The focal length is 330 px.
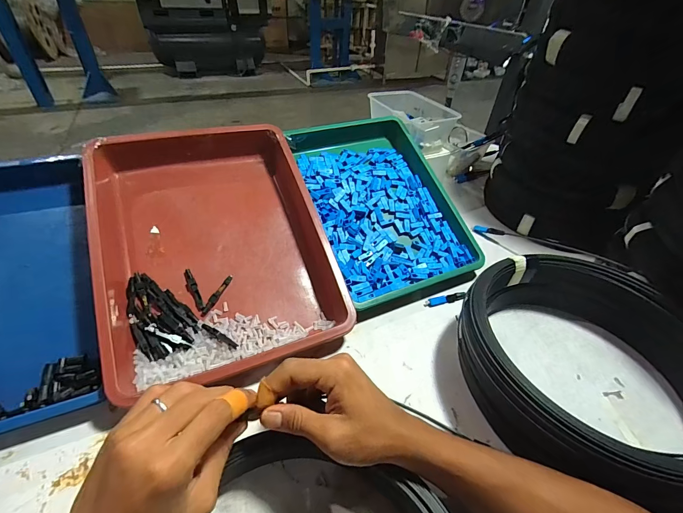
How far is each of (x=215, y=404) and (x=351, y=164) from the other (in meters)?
0.444

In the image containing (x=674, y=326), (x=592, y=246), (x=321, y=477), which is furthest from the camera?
(x=592, y=246)

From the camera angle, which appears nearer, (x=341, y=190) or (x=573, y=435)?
(x=573, y=435)

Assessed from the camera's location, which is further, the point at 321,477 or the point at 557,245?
the point at 557,245

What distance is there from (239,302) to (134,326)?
0.118 meters

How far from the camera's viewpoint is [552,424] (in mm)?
277

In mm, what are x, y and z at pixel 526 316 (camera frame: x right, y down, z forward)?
(259, 83, 467)

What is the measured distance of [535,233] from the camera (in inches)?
24.26

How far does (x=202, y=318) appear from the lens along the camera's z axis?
410mm

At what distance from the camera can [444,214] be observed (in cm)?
55.9

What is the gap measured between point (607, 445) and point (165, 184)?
0.580 m

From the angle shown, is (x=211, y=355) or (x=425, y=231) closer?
(x=211, y=355)

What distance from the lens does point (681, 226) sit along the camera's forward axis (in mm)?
395

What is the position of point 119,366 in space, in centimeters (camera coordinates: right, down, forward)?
(-22.3, 11.0, 33.4)

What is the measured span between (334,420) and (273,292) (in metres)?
0.225

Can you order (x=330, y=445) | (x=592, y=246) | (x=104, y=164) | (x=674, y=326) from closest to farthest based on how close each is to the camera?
(x=330, y=445)
(x=674, y=326)
(x=104, y=164)
(x=592, y=246)

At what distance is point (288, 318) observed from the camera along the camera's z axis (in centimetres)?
43.8

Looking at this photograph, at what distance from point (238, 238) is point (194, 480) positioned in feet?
1.003

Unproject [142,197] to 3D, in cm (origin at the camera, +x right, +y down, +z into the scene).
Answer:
(-27.9, -8.3, 46.9)

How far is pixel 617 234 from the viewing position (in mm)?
492

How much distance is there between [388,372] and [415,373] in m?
0.032

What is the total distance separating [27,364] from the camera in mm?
352

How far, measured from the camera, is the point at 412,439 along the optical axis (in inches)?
10.34
